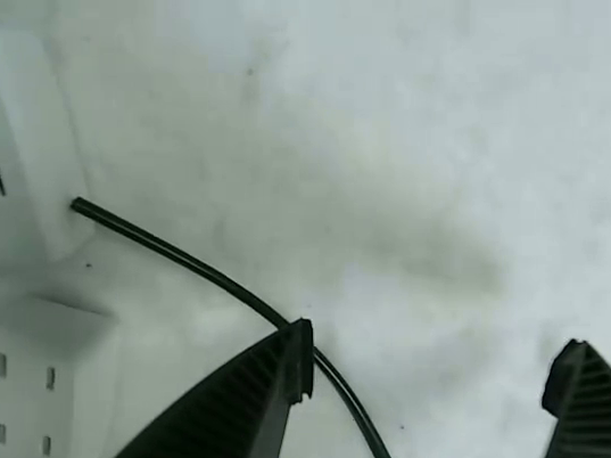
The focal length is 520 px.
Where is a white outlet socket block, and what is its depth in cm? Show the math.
Location: (35, 202)
Edges: (32, 35), (32, 264)
Span in pixels = 264 - 35 = 229 px
Real span ≈ 6.2 cm
Depth = focal length × real span / span in pixels = 520 × 6.2 / 229 = 14.1 cm
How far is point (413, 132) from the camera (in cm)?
14.5
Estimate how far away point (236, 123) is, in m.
0.146
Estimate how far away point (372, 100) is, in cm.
14.2
